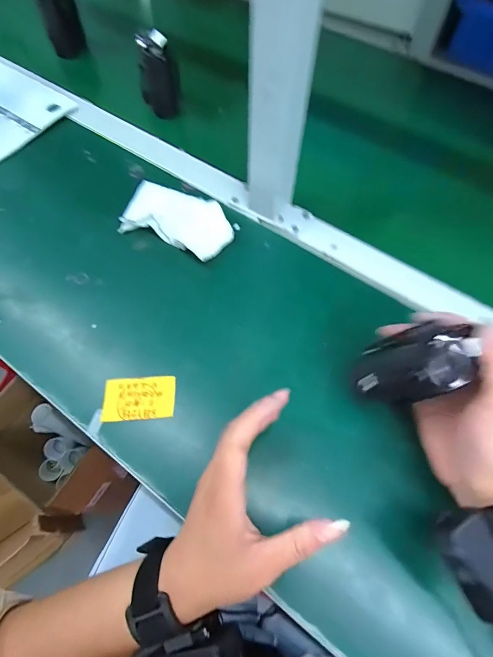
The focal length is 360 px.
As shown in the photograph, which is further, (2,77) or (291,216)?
(2,77)

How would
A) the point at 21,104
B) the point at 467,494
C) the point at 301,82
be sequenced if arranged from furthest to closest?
the point at 21,104 > the point at 301,82 > the point at 467,494

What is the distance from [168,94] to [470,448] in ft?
1.816

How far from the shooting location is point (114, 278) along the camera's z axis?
15.61 inches

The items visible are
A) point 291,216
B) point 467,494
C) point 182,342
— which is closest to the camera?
point 467,494

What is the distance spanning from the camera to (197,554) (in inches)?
9.05

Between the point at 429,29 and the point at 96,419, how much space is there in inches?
28.81

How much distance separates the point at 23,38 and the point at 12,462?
133.2 cm

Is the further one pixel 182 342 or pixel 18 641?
pixel 182 342

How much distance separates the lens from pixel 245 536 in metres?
0.226

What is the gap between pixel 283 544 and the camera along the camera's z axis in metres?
0.224

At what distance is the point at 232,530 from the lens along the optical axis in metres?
0.224

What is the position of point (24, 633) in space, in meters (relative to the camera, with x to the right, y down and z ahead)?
(-0.165, 0.227, 0.263)

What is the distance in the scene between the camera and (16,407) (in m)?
0.779

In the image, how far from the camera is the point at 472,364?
251mm

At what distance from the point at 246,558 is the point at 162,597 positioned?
6.9 centimetres

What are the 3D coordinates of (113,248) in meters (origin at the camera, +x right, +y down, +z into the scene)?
(-0.155, -0.092, 0.420)

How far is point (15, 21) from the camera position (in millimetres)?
1157

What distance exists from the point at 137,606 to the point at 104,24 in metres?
0.822

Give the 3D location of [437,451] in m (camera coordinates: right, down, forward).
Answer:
(0.143, 0.092, 0.274)

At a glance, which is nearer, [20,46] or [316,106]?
[316,106]

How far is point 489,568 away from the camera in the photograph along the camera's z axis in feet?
0.712

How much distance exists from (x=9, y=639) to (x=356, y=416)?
0.326 metres
